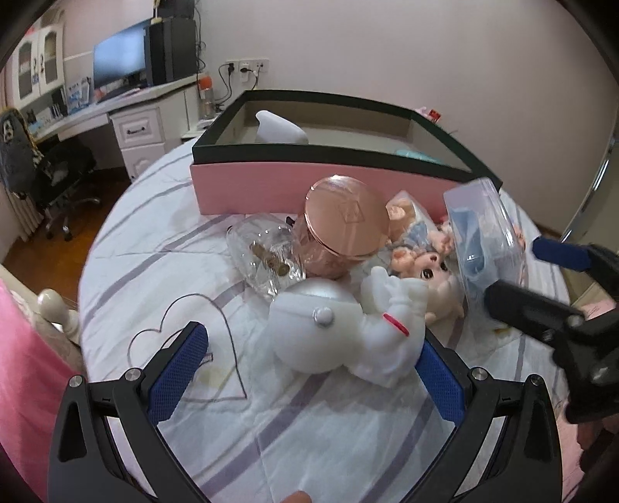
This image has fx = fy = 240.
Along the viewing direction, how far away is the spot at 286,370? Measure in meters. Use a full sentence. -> Relative to the camera, the spot at 286,370 sits at a depth of 0.106 meters.
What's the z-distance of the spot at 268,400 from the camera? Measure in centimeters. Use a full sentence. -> Looking through the camera, the spot at 268,400 is about 9.5 centimeters away.
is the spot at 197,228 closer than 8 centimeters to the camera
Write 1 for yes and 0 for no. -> 0
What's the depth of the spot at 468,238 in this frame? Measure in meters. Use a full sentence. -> Seen from the camera, the spot at 468,238 lies at a depth of 0.096 meters.
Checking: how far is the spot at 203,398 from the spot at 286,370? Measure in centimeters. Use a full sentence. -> The segment joining the spot at 203,398 and the spot at 286,370 has a length of 4.4 centimeters.
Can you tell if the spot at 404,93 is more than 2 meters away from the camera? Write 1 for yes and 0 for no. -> 0
